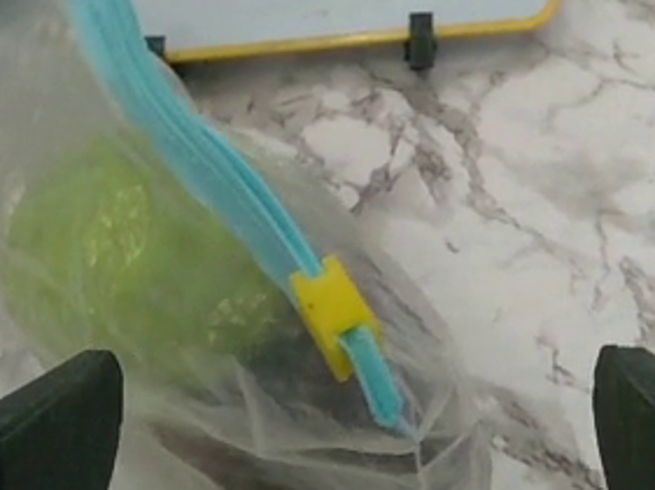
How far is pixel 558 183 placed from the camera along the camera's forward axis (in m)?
0.44

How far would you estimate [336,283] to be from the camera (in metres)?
0.20

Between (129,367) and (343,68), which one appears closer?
(129,367)

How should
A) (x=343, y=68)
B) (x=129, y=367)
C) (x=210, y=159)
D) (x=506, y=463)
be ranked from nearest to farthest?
(x=210, y=159)
(x=129, y=367)
(x=506, y=463)
(x=343, y=68)

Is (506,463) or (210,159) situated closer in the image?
(210,159)

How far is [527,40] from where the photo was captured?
1.722 ft

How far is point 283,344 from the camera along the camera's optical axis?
21.7cm

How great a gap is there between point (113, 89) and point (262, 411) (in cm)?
8.4

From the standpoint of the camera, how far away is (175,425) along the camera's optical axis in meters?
0.23

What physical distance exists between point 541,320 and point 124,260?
0.22 m

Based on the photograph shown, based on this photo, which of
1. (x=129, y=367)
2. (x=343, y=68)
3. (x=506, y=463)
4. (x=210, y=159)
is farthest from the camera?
(x=343, y=68)

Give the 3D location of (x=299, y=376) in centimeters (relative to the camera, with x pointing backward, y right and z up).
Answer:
(-22.0, -0.6, -3.1)

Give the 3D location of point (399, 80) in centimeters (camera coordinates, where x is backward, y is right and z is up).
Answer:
(-51.7, 4.1, 9.2)

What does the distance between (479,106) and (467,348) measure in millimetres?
160

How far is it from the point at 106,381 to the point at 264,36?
1.283 ft

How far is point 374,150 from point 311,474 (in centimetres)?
26.9

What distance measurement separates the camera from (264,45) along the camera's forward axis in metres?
0.51

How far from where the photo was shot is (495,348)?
1.255ft

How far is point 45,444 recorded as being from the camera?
0.12 meters

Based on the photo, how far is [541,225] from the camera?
1.397 ft

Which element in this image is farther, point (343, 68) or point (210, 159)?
point (343, 68)

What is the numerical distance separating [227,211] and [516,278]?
0.23 metres

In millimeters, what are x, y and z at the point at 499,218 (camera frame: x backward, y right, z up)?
(-433, 82, 13)
